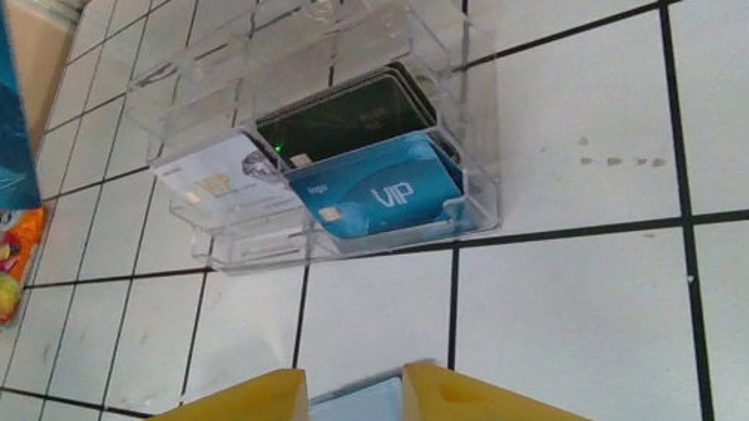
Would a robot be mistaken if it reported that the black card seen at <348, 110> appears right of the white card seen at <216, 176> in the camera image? no
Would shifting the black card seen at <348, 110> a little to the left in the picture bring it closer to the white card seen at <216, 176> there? yes
